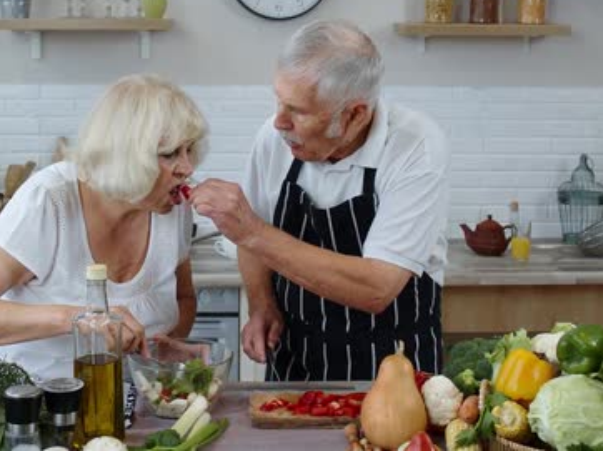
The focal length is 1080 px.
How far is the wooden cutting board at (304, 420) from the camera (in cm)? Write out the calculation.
Edges: (249, 416), (355, 416)
Physical span ≈ 22.3 cm
Span in the image = 355 − 249 = 106 px
Distance from the camera = focal length × physical span / span in the image = 1080 × 22.3 / 106 = 227.2 cm
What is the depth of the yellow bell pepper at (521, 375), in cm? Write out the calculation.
Edges: (537, 354), (509, 398)
Physical span ≈ 9.7 cm
Span in the image = √((537 − 509)² + (398 − 354)²) = 52 px
Distance from the camera = focal length × physical span / span in the image = 1080 × 9.7 / 52 = 201.5 cm
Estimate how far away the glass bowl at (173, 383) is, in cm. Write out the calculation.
Edges: (127, 363), (231, 363)
Physical span ≈ 22.3 cm
Span in the image = 231 − 127 = 104 px
Distance from the camera = focal length × physical span / span in the image = 1080 × 22.3 / 104 = 231.6 cm
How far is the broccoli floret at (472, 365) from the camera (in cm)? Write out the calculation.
Edges: (472, 337), (471, 392)
Physical span ≈ 11.1 cm
Span in the image = √((472 − 471)² + (392 − 337)²) = 55 px
Distance from the camera = focal length × physical span / span in the image = 1080 × 11.1 / 55 = 218.0 cm
